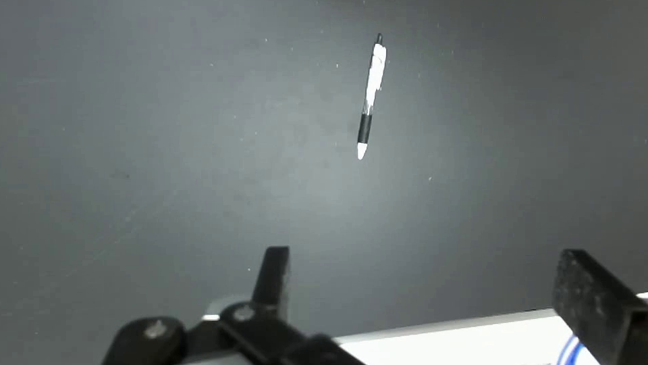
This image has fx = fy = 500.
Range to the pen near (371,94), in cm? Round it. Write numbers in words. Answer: fifty-seven centimetres
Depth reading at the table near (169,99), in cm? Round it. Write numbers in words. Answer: fifty-six centimetres
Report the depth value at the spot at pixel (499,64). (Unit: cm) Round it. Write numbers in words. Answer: fifty-seven centimetres
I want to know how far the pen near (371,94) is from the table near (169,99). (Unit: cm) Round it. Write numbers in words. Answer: twenty-three centimetres
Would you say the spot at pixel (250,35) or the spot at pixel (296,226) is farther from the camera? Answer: the spot at pixel (296,226)
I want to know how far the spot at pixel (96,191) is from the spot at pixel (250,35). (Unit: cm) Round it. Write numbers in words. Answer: twenty-six centimetres
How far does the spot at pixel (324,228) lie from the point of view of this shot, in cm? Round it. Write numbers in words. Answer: sixty-three centimetres
